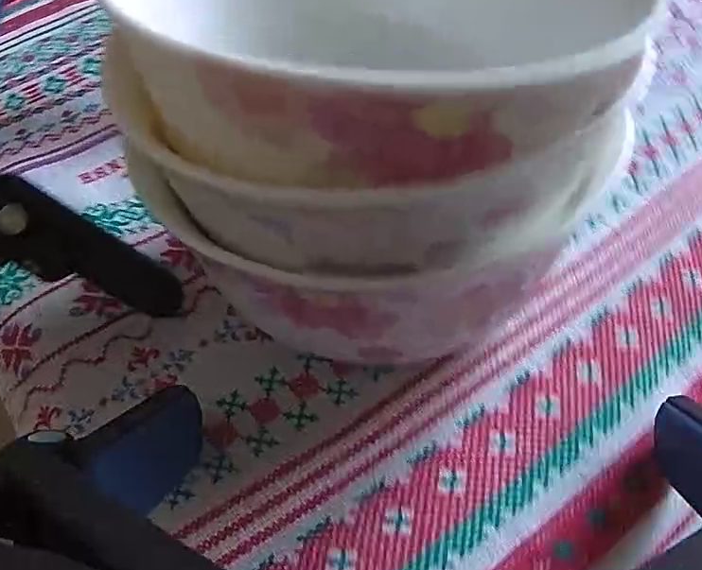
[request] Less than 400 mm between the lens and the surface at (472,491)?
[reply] Yes.
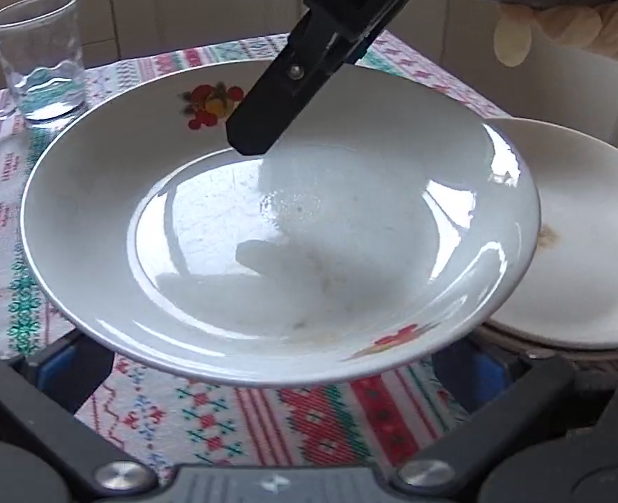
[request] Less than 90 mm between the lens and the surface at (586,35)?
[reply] No.
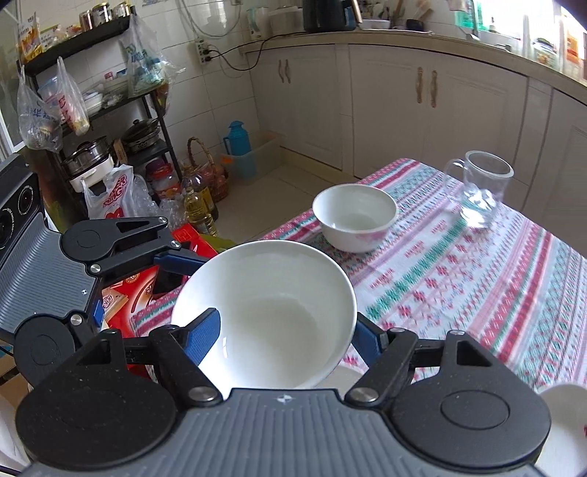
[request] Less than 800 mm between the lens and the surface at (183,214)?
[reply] No.
